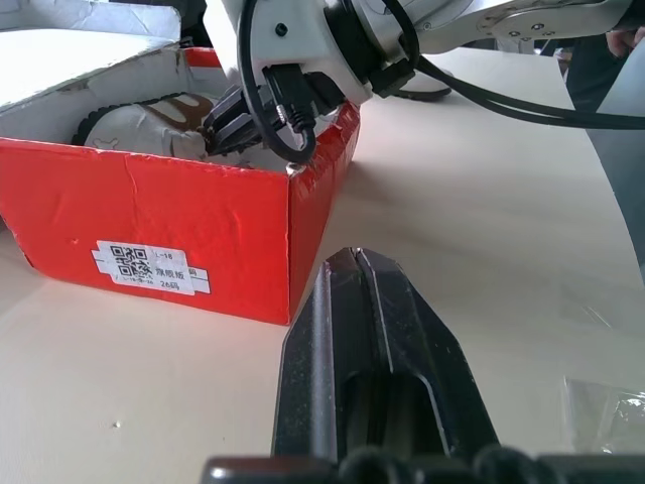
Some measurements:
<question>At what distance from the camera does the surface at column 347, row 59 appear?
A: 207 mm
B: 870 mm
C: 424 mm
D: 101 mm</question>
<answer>A</answer>
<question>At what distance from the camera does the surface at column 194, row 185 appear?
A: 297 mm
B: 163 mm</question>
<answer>B</answer>
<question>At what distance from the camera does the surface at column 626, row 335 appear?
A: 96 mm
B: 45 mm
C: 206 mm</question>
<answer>C</answer>
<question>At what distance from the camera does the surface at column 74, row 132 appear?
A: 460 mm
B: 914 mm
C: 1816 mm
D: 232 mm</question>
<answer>D</answer>
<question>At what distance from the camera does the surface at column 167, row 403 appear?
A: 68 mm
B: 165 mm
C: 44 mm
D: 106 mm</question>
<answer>B</answer>
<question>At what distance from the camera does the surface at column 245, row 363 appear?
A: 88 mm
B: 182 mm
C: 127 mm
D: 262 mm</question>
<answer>B</answer>
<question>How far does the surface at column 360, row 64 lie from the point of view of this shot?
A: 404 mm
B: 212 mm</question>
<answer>B</answer>
